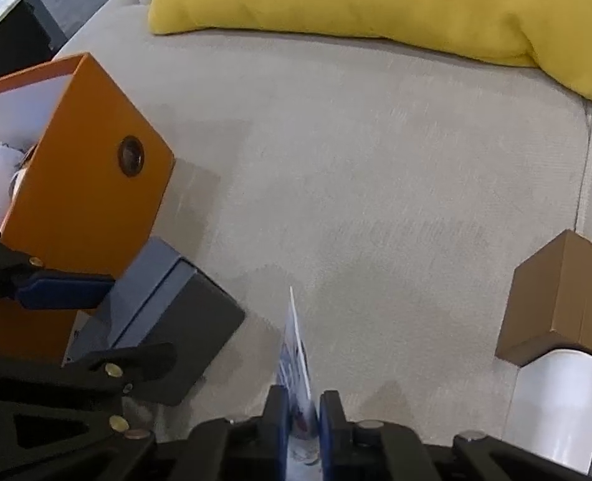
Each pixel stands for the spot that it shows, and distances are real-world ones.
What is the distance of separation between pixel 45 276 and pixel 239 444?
0.498 feet

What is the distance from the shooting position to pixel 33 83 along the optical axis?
0.874 feet

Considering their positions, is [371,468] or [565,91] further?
[565,91]

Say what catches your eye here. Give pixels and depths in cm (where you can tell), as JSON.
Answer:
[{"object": "orange box", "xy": [90, 183], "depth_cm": 26.3}, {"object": "tube", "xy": [296, 357]}, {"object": "grey box", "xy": [171, 333], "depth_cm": 22.3}]

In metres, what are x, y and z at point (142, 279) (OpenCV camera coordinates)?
(-0.076, 0.018, 0.223)

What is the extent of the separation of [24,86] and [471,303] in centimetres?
31.9

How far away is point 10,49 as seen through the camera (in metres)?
0.78

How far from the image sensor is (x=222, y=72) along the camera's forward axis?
0.39 metres

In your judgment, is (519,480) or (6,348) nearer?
(519,480)

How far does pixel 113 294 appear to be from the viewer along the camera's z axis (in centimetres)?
22.5

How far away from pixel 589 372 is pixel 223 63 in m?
0.36

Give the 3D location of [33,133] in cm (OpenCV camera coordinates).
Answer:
(-20.6, -9.0, 32.4)

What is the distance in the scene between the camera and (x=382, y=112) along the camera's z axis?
1.078 feet

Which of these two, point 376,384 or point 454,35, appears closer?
point 376,384

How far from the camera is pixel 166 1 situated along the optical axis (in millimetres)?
413

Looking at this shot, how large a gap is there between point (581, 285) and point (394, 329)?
0.10 meters

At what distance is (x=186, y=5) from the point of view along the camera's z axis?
0.40 metres

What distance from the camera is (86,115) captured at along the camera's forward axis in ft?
0.83
